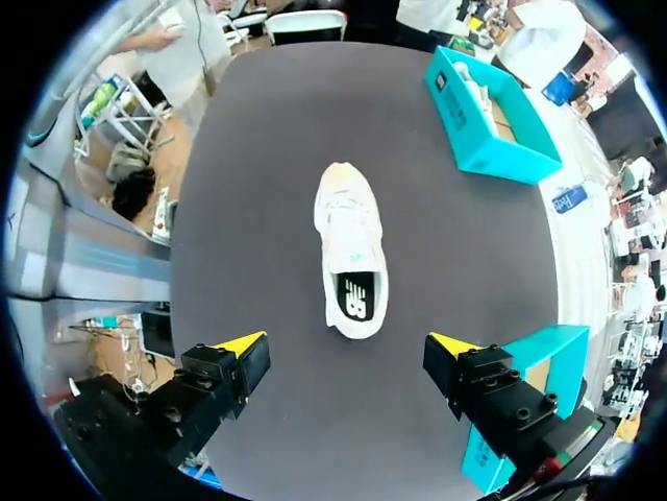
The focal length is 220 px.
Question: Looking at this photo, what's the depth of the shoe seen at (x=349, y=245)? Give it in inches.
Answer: 11.2

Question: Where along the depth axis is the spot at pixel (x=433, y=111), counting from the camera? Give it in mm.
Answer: 462

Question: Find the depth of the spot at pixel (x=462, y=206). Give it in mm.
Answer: 419

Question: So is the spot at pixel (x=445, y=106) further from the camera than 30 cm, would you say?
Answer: Yes

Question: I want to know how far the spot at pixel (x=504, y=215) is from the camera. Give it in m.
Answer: 0.426

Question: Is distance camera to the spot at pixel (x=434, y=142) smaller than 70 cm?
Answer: Yes

